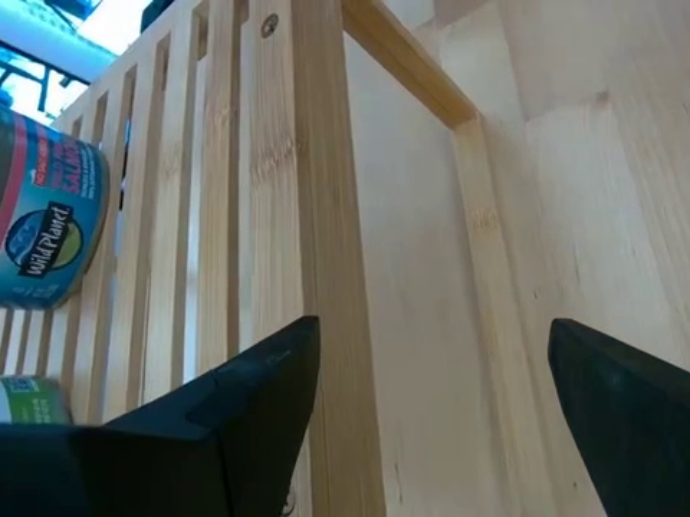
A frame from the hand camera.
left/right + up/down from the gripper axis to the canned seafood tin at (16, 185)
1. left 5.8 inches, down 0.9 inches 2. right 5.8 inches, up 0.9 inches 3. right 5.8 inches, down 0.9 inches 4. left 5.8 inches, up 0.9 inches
4. left 5.8 inches, up 0.9 inches
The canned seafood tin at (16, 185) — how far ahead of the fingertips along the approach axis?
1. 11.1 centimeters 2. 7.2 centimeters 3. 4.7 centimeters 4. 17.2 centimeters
2. 7.2 centimeters
